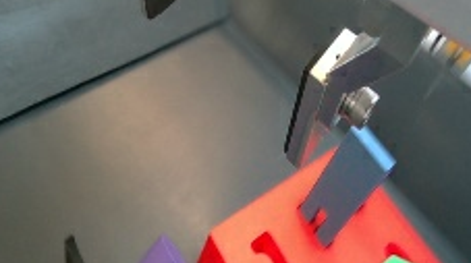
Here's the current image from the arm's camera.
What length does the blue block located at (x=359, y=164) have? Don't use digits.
Ten centimetres.
